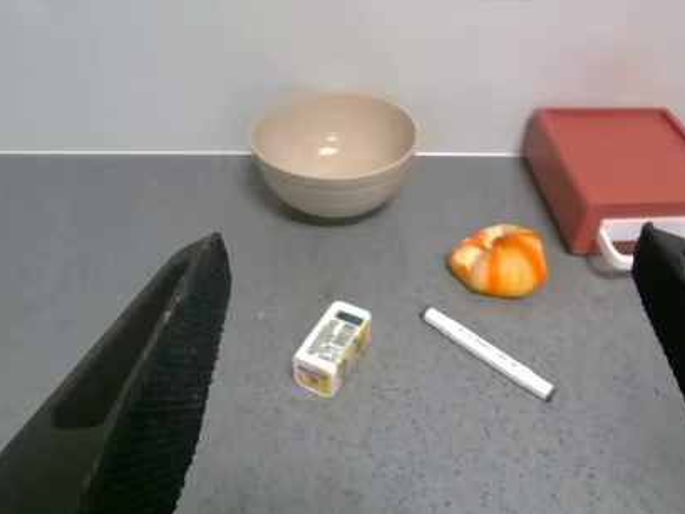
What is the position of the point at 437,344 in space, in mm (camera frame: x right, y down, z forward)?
(97, 87, 535)

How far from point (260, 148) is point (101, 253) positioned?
0.219 meters

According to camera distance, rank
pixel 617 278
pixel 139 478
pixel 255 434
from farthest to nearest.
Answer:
pixel 617 278 → pixel 255 434 → pixel 139 478

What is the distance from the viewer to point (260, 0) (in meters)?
0.663

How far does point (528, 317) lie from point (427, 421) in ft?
0.552

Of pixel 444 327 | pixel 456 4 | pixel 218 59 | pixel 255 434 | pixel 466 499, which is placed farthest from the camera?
pixel 218 59

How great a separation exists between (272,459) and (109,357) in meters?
0.397

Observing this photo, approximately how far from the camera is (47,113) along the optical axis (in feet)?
2.518

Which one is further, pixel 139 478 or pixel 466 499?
pixel 466 499

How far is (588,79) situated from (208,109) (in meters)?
0.516

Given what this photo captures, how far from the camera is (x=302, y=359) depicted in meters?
0.479

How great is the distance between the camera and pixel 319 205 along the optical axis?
621mm

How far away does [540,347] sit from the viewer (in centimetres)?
52.9

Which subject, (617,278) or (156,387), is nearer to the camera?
(156,387)

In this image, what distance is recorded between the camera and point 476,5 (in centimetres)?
65.4

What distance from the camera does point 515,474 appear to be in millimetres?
436

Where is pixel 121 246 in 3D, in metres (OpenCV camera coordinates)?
(-0.255, -0.011, 0.654)

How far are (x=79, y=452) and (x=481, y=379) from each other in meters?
0.472

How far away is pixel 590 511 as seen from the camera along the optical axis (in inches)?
16.16

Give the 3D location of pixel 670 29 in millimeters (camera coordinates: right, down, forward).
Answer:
(418, -290, 657)

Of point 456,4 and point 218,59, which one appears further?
point 218,59

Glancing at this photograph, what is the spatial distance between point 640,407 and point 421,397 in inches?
8.06

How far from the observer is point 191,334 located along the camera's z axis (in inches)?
3.98
